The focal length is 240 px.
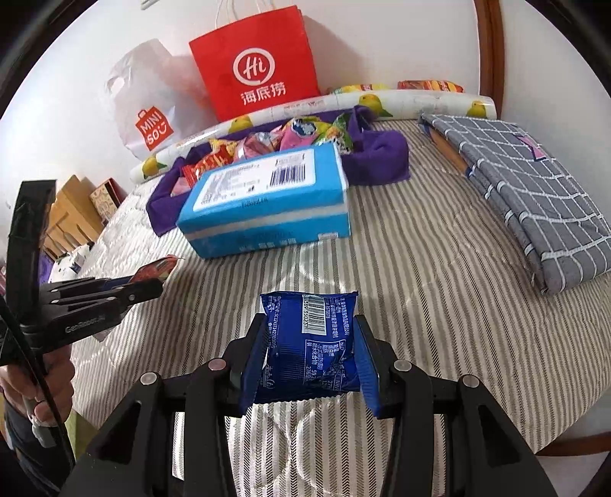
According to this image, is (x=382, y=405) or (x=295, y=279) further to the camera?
(x=295, y=279)

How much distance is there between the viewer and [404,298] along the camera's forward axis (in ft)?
0.536

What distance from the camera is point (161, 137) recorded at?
0.407 meters

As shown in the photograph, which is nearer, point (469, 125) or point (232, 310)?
point (232, 310)

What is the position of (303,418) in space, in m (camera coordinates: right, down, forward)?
(-0.005, 0.101, 0.125)

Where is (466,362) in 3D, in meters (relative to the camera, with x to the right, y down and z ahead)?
(0.106, 0.070, 0.123)

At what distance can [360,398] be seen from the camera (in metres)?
0.128

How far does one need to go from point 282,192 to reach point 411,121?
0.367 meters

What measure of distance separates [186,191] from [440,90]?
577mm

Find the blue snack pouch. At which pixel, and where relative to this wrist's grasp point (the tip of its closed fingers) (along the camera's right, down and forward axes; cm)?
[311, 343], offset (-0.1, 0.2, -2.6)

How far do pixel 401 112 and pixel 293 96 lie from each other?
21.7cm

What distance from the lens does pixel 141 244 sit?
289mm

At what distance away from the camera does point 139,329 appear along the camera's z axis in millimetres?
192

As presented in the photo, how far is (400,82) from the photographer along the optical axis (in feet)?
1.385

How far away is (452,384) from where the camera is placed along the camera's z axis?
0.066 metres

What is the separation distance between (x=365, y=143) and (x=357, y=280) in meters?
0.189

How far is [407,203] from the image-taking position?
22.7 centimetres

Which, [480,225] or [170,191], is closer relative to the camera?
[480,225]
